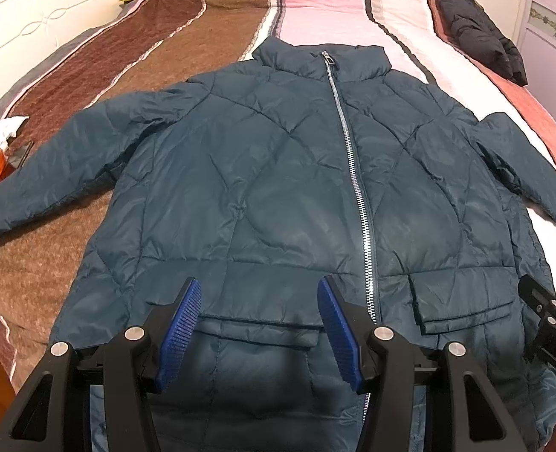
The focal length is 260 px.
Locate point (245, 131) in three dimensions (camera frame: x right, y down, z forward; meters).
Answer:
(-0.034, -0.101, 0.271)

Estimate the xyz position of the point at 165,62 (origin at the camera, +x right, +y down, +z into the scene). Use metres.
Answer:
(-0.246, -0.367, 0.468)

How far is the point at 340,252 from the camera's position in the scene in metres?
0.206

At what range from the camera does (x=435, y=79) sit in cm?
44.4

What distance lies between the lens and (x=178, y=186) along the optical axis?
0.759 feet

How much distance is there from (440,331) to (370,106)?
284 mm

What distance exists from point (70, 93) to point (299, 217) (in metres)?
0.626

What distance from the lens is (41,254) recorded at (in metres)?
0.219

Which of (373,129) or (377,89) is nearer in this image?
(373,129)

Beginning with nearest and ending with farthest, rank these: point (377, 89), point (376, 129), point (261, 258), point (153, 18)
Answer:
point (261, 258), point (376, 129), point (377, 89), point (153, 18)

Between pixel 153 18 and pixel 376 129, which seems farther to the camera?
pixel 153 18

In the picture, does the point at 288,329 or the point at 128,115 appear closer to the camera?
the point at 288,329

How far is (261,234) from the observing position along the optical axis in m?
0.207

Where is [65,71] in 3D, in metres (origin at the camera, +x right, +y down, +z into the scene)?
(-0.600, -0.442, 0.468)

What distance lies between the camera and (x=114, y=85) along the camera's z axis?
1.386 feet

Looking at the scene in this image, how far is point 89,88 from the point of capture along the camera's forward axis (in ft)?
1.411

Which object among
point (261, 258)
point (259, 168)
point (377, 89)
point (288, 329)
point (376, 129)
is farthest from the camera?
point (377, 89)

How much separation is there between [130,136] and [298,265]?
0.233 metres

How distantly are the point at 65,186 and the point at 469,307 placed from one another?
44.0cm

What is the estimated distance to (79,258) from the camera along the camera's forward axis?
0.222 metres

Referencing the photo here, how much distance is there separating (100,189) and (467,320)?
408mm

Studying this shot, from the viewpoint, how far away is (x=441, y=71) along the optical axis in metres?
0.482

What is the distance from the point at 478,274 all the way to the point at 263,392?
0.731ft
